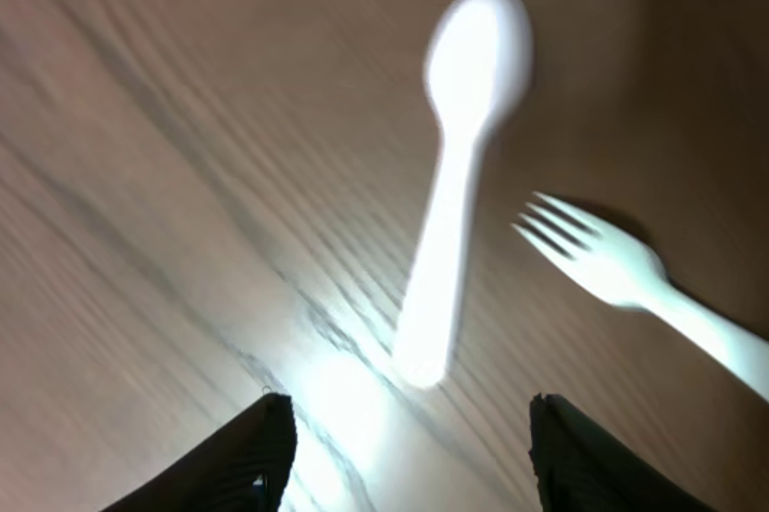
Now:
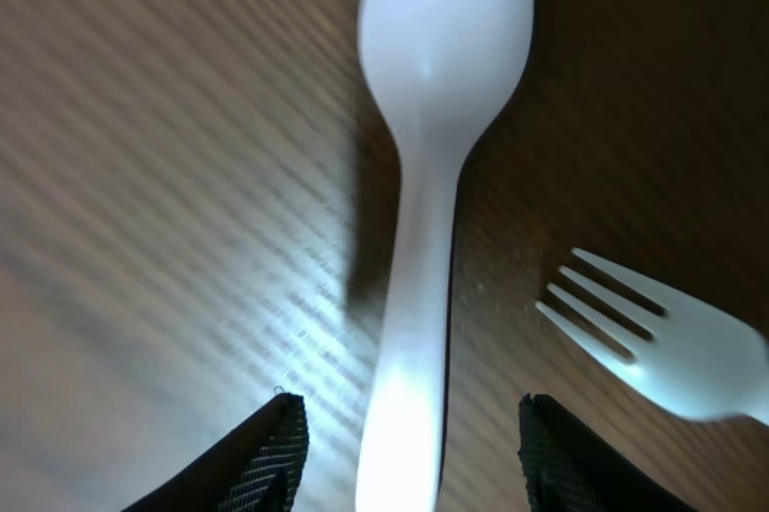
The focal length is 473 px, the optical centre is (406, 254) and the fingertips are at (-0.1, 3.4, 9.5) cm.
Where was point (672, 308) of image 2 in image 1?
[602, 231]
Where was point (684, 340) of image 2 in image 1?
[608, 252]
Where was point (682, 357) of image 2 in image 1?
[607, 263]
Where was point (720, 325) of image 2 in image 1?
[631, 245]
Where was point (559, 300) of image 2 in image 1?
[528, 223]
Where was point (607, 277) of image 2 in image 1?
[560, 211]
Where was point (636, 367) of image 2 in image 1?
[575, 265]
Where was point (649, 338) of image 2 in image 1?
[585, 248]
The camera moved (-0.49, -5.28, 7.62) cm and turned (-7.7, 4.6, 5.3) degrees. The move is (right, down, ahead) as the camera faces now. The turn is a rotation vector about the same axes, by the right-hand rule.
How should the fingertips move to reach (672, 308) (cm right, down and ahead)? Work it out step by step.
In image 1: (602, 231)
Lens distortion: small
With the camera's turn undone = (602, 231) rotated by (7.7, -4.6, -5.3) degrees = (556, 152)
Parallax in y = 152 - 308 = -156 px
Pixels from centre = 152 - 254 = -102 px
Depth = (focal length × move down - pixels from centre × move ahead) / parallax = (473 × (-5.28) - (-102) × 7.62) / (-156) = (-2497.44 - (-777.24)) / (-156) = -1720.2 / (-156) = 11.0 cm
Right of the camera = (x - centre x) × depth / focal length = (672 - 406) × 11.0 / 473 = 6.2 cm
Down from the camera = (y - centre y) × depth / focal length = (308 - 254) × 11.0 / 473 = 1.3 cm
Offset = (right, down, depth) - fingertips = (6.2, 1.3, 11.0) - (-0.1, 3.4, 9.5) = (6.3, -2.1, 1.5) cm
Between the fingers? no
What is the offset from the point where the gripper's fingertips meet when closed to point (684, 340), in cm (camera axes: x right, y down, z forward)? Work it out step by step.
In image 1: (608, 252)
Lens distortion: small
With the camera's turn undone = (608, 252) rotated by (7.7, -4.6, -5.3) degrees = (563, 172)
Parallax in y = 172 - 340 = -168 px
Pixels from centre = 172 - 254 = -82 px
Depth = (focal length × move down - pixels from centre × move ahead) / parallax = (473 × (-5.28) - (-82) × 7.62) / (-168) = (-2497.44 - (-624.84)) / (-168) = -1872.6 / (-168) = 11.1 cm
Right of the camera = (x - centre x) × depth / focal length = (684 - 406) × 11.1 / 473 = 6.5 cm
Down from the camera = (y - centre y) × depth / focal length = (340 - 254) × 11.1 / 473 = 2.0 cm
Offset = (right, down, depth) - fingertips = (6.5, 2.0, 11.1) - (-0.1, 3.4, 9.5) = (6.6, -1.4, 1.6) cm
Between the fingers? no
